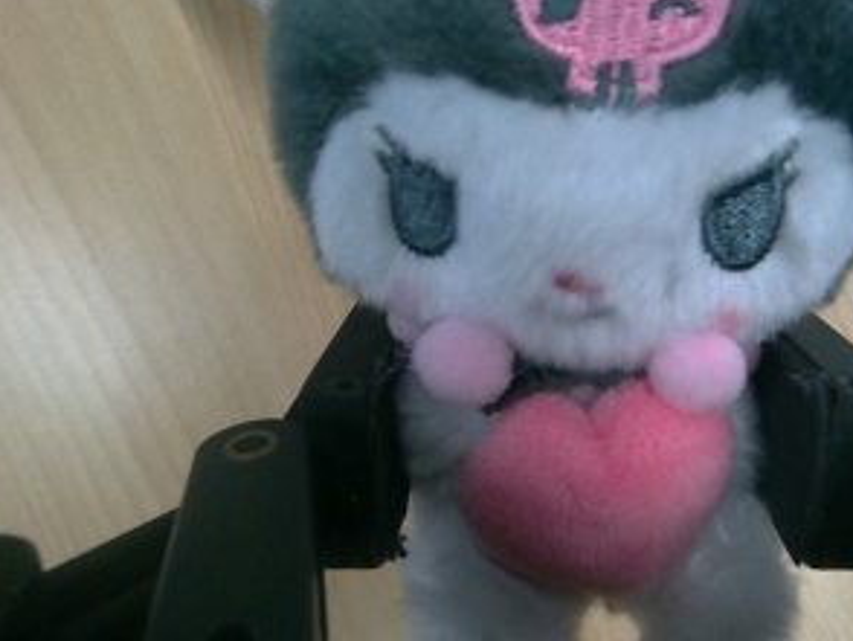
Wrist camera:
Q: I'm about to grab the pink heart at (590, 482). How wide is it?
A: 0.028 m.
